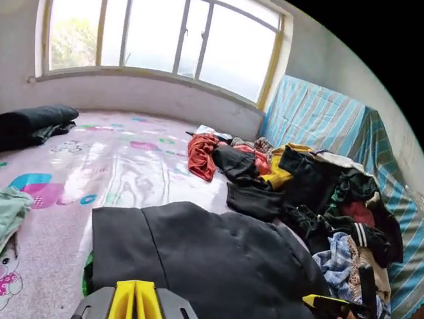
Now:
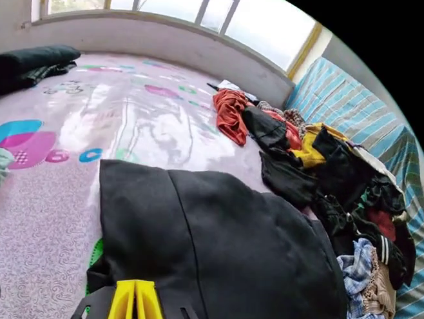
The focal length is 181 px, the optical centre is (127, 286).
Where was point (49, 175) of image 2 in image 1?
[59, 213]
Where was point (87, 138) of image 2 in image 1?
[86, 187]
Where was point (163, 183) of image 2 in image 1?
[138, 218]
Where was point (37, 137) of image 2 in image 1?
[49, 187]
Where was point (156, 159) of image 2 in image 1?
[136, 200]
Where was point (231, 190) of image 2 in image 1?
[190, 214]
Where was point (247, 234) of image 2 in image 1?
[203, 241]
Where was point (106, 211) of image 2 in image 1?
[97, 231]
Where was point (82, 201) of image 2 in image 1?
[82, 227]
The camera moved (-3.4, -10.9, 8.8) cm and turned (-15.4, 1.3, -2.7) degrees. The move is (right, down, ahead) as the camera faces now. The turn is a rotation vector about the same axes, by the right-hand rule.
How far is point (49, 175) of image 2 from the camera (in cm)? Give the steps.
Same point in image 1: (59, 213)
Lens distortion: too large to triangulate
Estimated depth ~ 29.3 cm
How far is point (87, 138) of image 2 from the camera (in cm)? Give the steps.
Same point in image 1: (86, 187)
Lens distortion: too large to triangulate
Estimated depth ~ 33.5 cm
